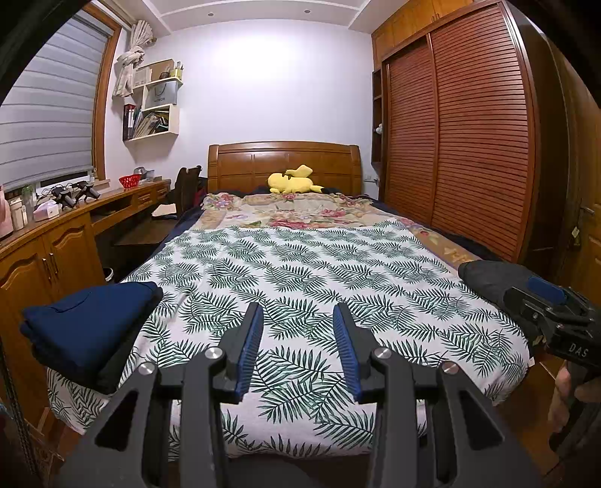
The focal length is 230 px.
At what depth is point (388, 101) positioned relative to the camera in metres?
1.555

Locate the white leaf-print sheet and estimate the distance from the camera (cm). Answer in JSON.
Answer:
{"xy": [301, 263], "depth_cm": 81.3}

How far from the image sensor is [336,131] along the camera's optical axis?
2.032 meters

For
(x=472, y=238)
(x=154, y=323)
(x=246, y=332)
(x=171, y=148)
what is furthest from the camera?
(x=171, y=148)

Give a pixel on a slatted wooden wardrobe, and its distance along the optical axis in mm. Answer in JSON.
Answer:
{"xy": [470, 143], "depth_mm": 834}

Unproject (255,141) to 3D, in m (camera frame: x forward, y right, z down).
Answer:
(1.972, -0.402, -1.009)

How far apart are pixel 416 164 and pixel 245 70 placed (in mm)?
1763

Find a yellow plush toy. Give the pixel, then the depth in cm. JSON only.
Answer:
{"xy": [291, 182], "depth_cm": 188.0}

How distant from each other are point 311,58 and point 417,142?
4.630ft

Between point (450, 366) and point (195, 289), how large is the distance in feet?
2.161

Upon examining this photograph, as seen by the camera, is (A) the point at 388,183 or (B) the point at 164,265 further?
(A) the point at 388,183

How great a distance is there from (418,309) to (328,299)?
0.808 feet

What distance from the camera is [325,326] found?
496mm

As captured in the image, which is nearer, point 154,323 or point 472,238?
point 154,323

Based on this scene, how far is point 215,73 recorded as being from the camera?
163.2 centimetres

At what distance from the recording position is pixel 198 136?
6.089 ft

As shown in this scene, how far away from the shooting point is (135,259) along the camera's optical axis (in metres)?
1.203

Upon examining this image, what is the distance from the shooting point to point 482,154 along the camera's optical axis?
2.519ft

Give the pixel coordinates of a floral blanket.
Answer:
[289,212]

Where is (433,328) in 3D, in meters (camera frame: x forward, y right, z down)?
(0.451, 0.318, 0.187)

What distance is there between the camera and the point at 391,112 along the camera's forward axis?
5.120 ft

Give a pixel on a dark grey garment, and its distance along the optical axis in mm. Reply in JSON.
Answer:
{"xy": [492, 278], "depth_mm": 493}

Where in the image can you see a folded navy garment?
(90, 323)
